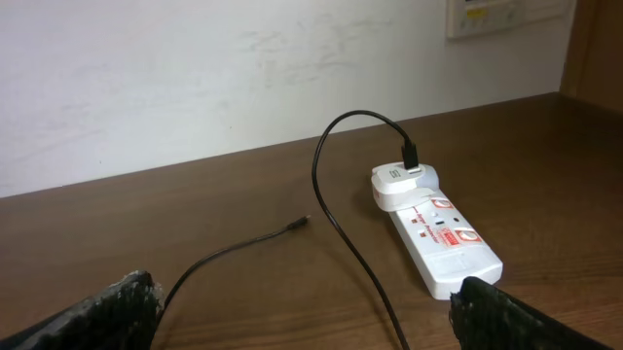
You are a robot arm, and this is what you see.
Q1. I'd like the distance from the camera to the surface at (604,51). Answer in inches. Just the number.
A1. 20.9

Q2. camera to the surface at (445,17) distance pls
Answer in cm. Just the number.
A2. 54.8

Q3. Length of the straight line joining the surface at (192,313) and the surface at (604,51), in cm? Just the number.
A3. 73.8

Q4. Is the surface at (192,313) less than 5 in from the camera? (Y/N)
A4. N.

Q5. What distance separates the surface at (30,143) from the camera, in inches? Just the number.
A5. 22.9

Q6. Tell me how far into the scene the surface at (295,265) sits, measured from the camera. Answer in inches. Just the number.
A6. 13.3

